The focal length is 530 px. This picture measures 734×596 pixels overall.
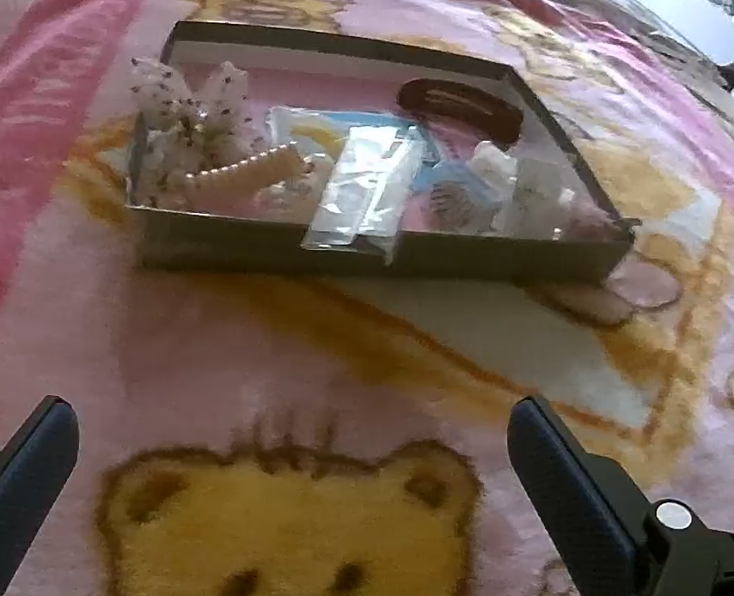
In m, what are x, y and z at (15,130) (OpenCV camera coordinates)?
(-0.234, -0.111, 0.285)

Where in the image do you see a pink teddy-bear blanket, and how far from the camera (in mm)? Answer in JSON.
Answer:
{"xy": [291, 571], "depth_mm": 175}

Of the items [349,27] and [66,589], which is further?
[349,27]

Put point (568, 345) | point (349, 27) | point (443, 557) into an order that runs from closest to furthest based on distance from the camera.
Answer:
point (443, 557), point (568, 345), point (349, 27)

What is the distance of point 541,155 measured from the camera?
40.4 cm

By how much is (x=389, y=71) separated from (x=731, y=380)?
36.8 cm

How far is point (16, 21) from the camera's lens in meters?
0.351

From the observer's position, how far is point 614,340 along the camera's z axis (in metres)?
0.305

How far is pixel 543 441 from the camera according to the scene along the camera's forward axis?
0.099 metres

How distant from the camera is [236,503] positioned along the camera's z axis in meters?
0.187

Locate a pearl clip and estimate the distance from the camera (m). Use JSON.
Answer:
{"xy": [244, 173], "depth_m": 0.250}

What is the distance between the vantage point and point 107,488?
0.573ft

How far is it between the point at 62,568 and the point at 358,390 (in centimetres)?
14.6

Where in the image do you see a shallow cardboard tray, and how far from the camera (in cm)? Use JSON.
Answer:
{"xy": [257, 253], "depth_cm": 25.3}

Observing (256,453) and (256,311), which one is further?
(256,311)

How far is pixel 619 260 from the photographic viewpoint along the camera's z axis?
0.321 metres

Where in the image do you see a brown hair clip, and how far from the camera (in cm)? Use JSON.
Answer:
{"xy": [461, 109], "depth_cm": 40.8}

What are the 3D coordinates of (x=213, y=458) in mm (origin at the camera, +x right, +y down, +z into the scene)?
(-59, 64, 196)

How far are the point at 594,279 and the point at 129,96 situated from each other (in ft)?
1.150

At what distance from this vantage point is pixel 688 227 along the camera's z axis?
42.8 centimetres

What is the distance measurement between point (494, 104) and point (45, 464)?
0.404 m
